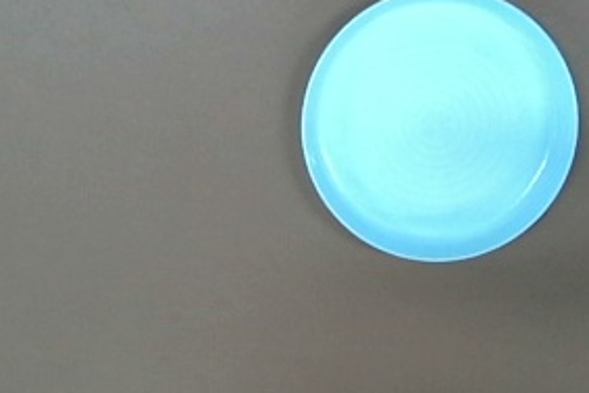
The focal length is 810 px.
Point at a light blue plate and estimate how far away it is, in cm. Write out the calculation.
Position in the image: (440, 123)
Endpoints: (314, 186), (565, 61)
Size in the image = √((565 - 314)² + (186 - 61)²) = 280 px
Physical size ≈ 18.7 cm
Distance from the camera = focal length × physical size / size in the image = 810 × 18.7 / 280 = 54.1 cm
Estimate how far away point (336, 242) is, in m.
0.577
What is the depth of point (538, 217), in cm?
55.5
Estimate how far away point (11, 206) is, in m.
0.577
